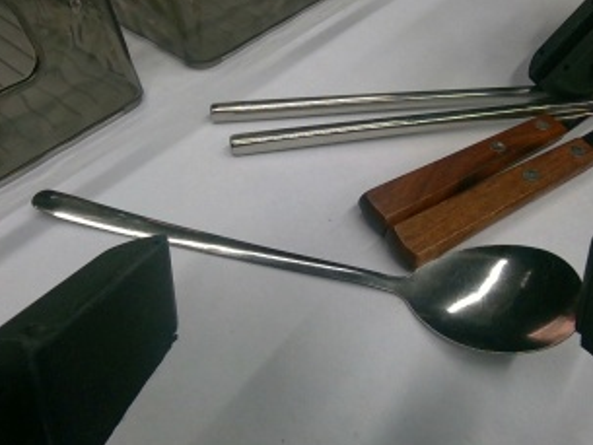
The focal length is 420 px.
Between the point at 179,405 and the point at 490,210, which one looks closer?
the point at 179,405

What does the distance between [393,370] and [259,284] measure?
5.0 cm

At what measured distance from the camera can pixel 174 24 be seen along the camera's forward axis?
0.649ft

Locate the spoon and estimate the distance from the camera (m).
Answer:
(492,296), 0.120 m

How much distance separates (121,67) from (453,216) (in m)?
0.15

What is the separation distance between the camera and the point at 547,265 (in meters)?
0.11

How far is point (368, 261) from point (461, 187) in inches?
1.78

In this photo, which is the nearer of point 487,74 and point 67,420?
point 67,420

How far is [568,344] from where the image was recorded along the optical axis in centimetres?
12.3

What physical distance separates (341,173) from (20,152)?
0.12 meters

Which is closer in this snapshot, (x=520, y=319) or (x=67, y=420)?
(x=67, y=420)

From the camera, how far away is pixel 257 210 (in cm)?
15.9

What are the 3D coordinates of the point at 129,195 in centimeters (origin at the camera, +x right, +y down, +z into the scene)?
(-6.3, -1.0, 16.5)

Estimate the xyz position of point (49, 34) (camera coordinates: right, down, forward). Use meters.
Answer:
(-0.085, -0.065, 0.154)

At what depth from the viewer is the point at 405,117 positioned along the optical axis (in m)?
0.18

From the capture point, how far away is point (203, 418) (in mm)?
117

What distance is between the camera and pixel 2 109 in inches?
6.14

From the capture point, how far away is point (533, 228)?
0.490 feet
